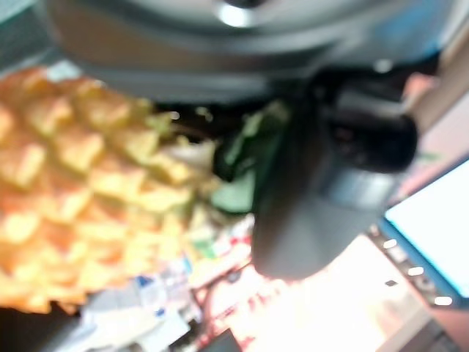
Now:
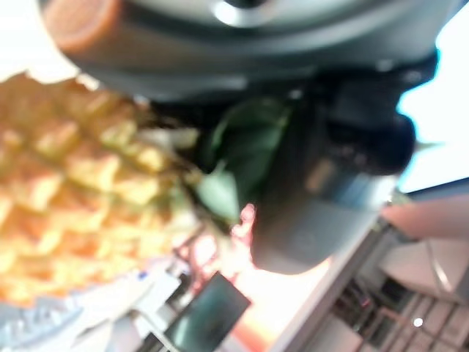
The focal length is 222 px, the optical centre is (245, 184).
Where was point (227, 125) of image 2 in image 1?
moved
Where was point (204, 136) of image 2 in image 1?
moved
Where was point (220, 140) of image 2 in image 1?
moved
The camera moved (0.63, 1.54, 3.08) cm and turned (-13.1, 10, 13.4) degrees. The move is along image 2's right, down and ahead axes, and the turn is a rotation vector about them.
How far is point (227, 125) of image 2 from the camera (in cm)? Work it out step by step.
Same point in image 1: it moved, so can't triangulate
Estimated depth ≈ 8.3 cm
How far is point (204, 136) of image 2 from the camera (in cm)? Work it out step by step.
Same point in image 1: it moved, so can't triangulate
Estimated depth ≈ 8.4 cm
